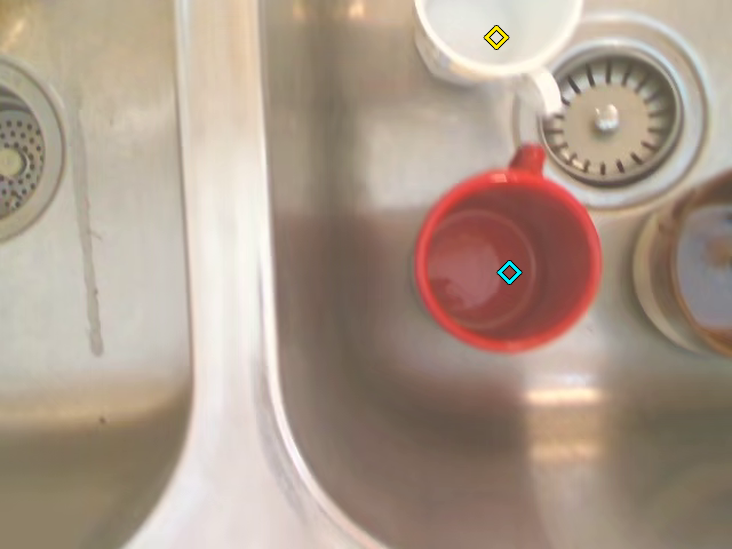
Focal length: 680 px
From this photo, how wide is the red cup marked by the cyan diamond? ~0.091 m.
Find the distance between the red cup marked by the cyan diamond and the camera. ~0.420 m.
